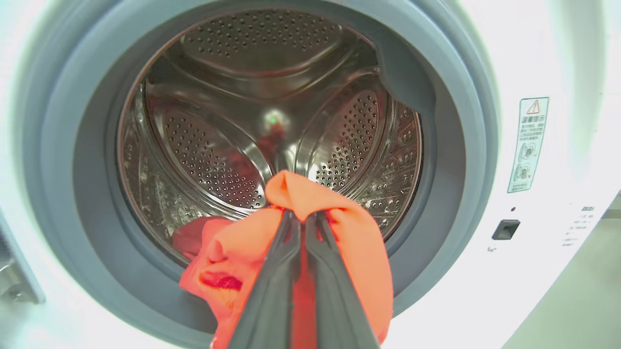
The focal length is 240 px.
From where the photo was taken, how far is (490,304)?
22.0cm

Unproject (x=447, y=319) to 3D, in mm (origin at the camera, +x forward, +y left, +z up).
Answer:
(227, -135, -147)

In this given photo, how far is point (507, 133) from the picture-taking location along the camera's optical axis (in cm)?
14.9

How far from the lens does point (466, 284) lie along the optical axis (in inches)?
8.21

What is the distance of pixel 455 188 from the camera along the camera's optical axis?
18.2cm

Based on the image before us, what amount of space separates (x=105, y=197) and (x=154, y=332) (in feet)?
0.367

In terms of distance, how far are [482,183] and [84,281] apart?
10.87 inches

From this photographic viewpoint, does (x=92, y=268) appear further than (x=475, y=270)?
No

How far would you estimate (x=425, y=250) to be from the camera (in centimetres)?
21.7

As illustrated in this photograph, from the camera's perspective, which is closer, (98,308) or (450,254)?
(98,308)

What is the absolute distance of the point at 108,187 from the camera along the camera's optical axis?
177 mm

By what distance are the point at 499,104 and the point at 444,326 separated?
8.54 inches

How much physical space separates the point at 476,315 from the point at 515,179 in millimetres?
150

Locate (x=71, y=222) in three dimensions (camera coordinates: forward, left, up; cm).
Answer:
(13.3, 14.0, -3.1)

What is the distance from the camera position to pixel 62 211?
12.7cm

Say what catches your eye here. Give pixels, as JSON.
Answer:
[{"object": "grey gasket", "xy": [436, 203]}, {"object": "red fabric", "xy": [359, 252]}]

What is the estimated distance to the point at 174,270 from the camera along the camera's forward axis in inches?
9.13

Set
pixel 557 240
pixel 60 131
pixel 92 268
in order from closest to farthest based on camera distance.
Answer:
pixel 60 131 < pixel 92 268 < pixel 557 240
